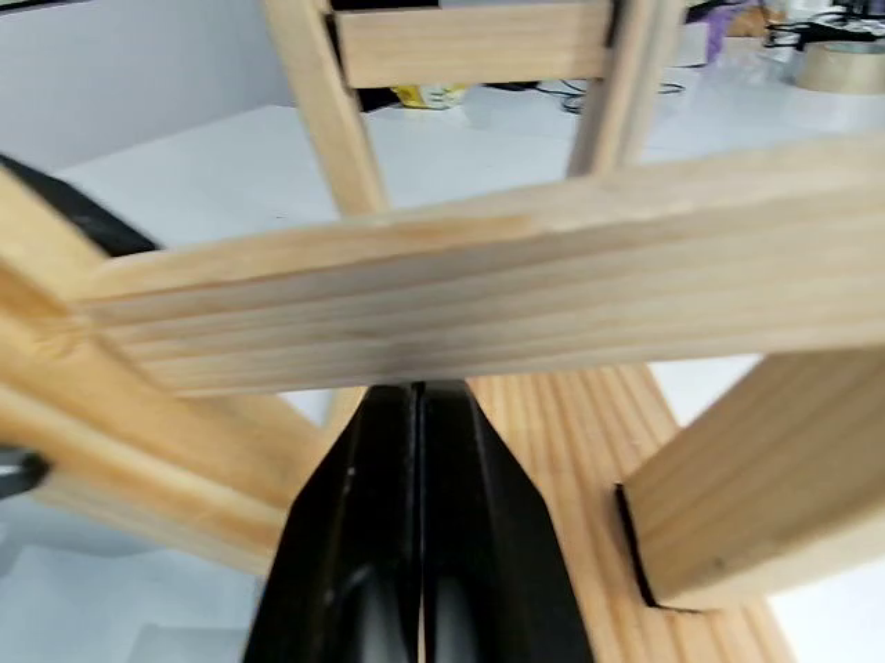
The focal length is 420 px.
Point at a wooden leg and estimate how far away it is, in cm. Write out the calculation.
Location: (761, 503)
Opposite edges: (745, 379), (793, 585)
Apparent size = sqrt((793 - 745)**2 + (585 - 379)**2) = 212 px
Physical size ~ 4.2 cm
Distance from the camera = focal length * physical size / apparent size = 420 * 4.2 / 212 = 8.3 cm
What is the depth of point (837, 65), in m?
0.510
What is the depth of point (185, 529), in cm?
10.1
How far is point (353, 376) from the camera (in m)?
0.078
